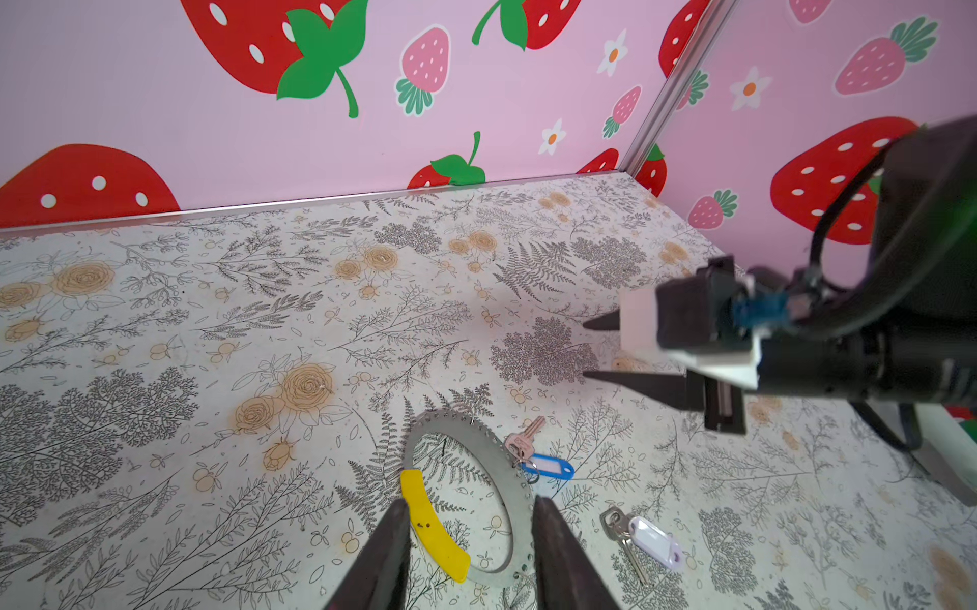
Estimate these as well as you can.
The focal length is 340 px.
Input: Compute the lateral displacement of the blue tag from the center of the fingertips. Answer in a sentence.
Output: It comes to 0.074 m to the right.
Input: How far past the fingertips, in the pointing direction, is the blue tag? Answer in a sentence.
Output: I'd say 0.151 m.
